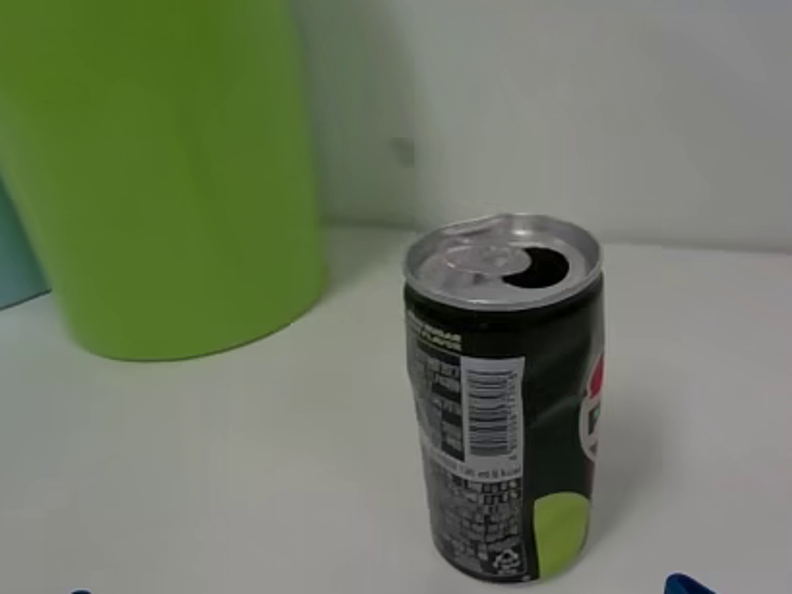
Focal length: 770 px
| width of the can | 51 mm |
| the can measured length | 112 mm |
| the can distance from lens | 189 mm |
